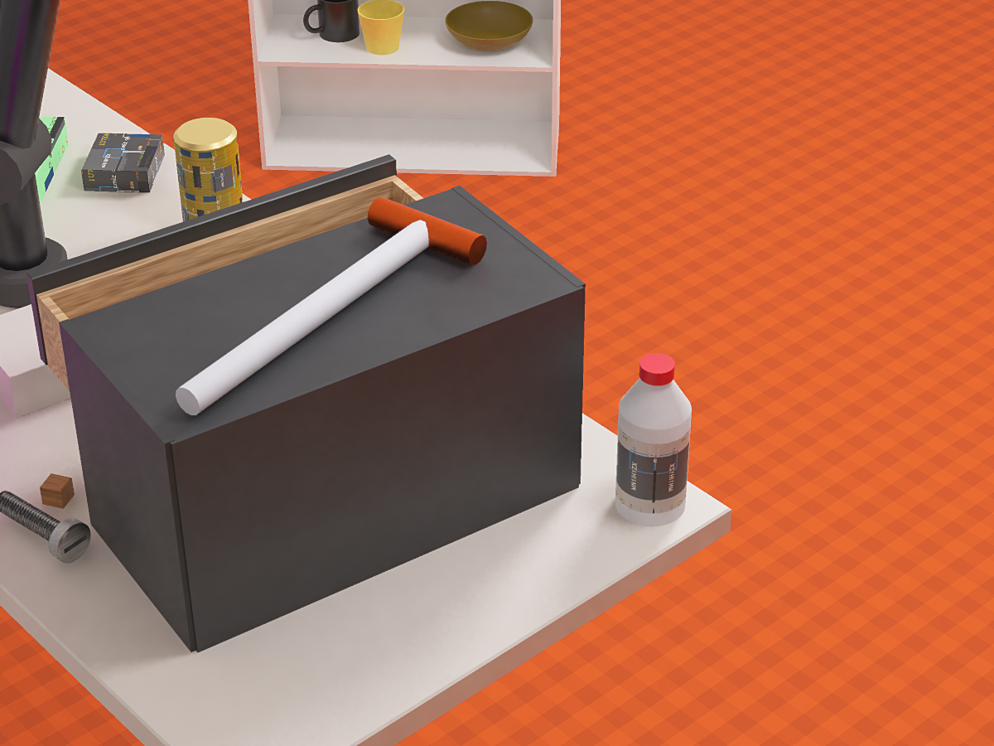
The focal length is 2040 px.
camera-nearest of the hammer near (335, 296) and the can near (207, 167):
hammer
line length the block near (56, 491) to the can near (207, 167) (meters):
0.45
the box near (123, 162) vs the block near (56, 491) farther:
box
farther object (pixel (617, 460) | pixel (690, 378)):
pixel (690, 378)
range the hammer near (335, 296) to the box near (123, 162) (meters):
0.68
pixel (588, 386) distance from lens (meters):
3.32
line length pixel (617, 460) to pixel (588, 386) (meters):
1.52
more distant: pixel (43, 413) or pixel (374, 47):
pixel (374, 47)
